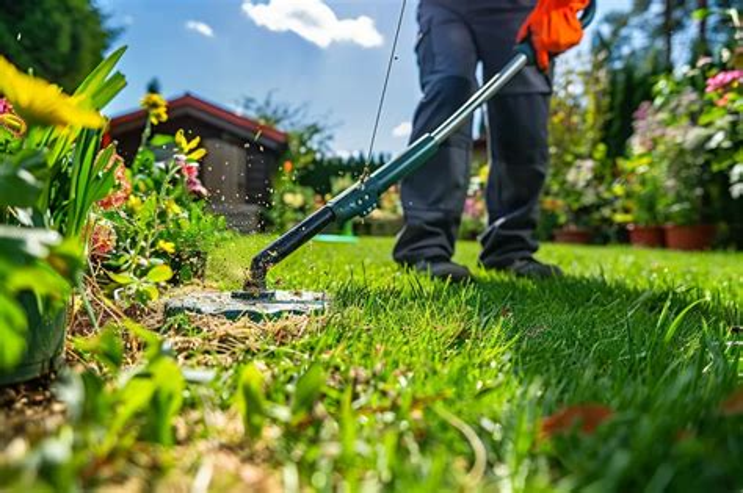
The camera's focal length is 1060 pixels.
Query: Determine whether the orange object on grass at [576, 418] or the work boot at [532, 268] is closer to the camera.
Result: the orange object on grass
